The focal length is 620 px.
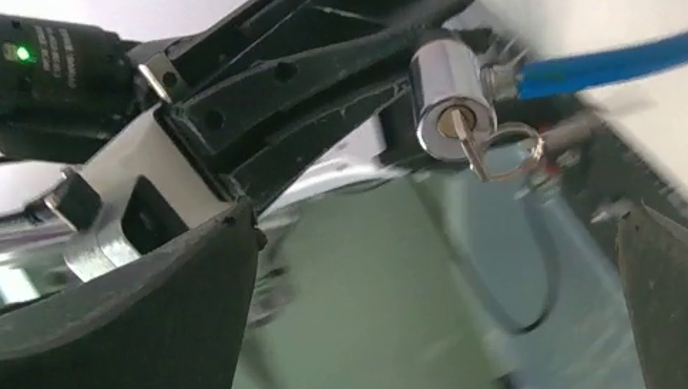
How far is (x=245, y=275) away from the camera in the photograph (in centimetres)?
14.4

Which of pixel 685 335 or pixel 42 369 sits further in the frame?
pixel 685 335

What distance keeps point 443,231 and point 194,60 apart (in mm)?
888

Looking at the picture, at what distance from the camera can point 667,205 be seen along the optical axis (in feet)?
1.23

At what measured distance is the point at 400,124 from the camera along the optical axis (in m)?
0.51

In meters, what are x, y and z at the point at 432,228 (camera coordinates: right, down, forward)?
(0.169, 0.064, 1.154)

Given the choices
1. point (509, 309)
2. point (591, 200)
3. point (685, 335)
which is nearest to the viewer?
point (685, 335)

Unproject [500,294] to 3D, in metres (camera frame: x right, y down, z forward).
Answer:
(0.214, 0.136, 0.824)

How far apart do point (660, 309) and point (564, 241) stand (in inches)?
18.38

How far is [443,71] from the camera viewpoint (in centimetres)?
18.3

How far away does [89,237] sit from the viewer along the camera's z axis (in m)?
0.23

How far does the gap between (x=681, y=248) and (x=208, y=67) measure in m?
0.21

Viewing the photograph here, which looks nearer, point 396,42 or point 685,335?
point 685,335

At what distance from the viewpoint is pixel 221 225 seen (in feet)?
0.42

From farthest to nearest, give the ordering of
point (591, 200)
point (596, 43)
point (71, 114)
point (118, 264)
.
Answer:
point (591, 200) → point (596, 43) → point (71, 114) → point (118, 264)

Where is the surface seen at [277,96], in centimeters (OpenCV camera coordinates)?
(-2.5, -3.8, 24.3)

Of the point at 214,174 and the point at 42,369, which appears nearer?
the point at 42,369

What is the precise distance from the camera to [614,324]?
0.49m

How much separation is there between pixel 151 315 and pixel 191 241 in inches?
0.84

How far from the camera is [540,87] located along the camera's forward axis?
0.636 feet

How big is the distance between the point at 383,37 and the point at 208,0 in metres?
0.59

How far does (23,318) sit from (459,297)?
1.10m

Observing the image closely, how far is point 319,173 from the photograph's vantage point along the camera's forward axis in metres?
0.55
